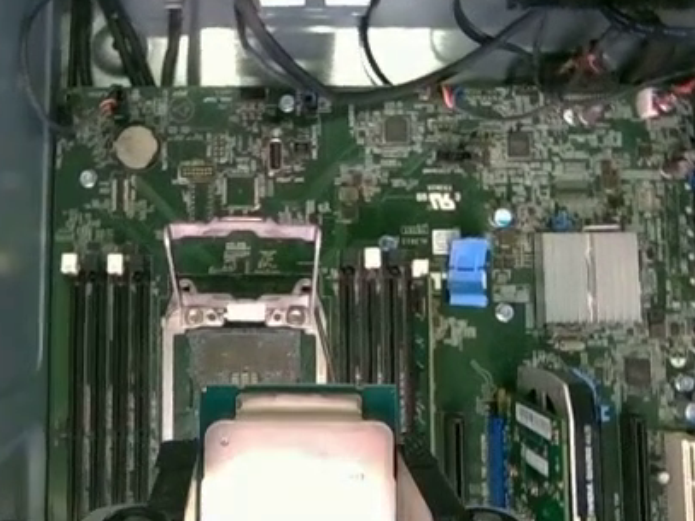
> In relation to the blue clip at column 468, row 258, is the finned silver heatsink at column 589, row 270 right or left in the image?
Right
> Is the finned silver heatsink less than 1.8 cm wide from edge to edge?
No
